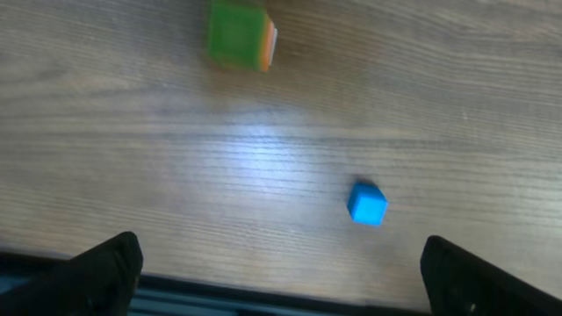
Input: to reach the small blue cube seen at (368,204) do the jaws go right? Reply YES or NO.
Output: YES.
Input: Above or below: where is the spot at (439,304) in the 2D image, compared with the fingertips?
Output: Below.
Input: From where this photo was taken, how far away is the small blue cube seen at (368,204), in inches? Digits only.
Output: 9.8
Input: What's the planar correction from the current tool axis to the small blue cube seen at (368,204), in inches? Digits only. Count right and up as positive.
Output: (2.9, -3.1)
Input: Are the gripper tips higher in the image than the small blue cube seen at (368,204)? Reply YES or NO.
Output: NO.
